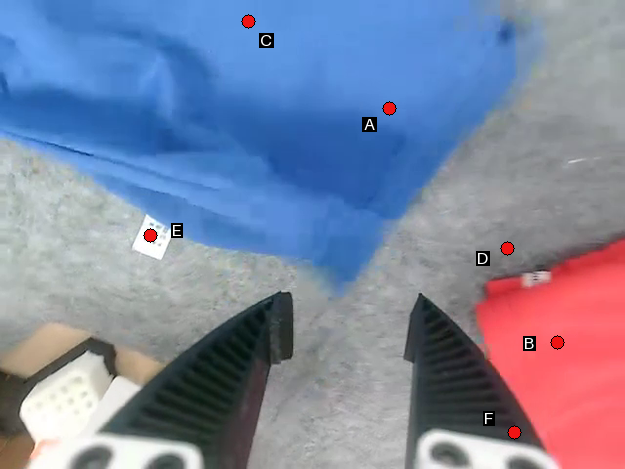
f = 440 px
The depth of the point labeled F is 8.0 centimeters.
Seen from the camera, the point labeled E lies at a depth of 21.5 centimeters.
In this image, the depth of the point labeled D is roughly 20.9 centimeters.
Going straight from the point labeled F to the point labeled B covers 14.5 centimeters.
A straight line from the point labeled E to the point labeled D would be 17.1 centimeters long.
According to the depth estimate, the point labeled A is 18.2 centimeters from the camera.
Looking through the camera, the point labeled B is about 20.3 centimeters away.
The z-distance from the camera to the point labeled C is 16.9 centimeters.
